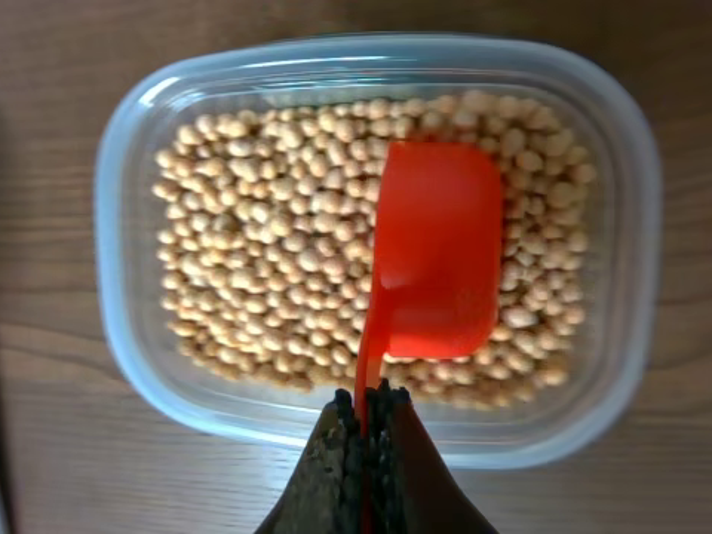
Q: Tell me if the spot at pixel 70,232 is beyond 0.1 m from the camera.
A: Yes
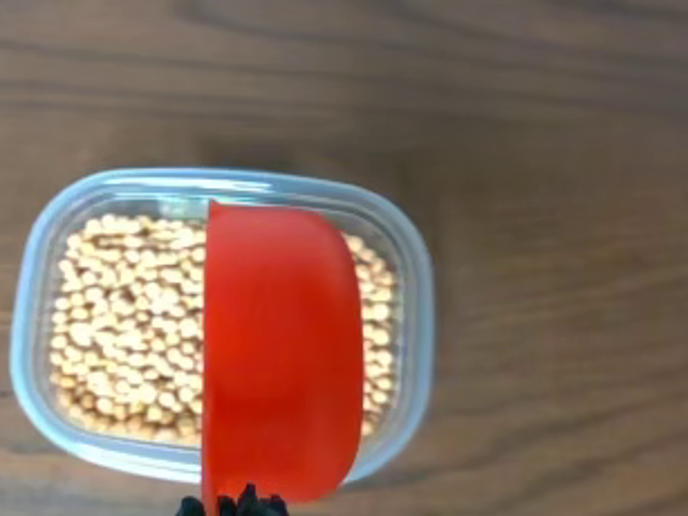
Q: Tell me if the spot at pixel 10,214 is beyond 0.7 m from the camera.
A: No
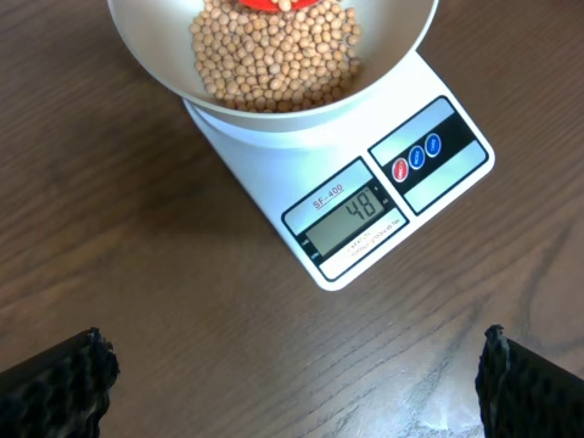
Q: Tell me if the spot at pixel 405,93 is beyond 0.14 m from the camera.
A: Yes
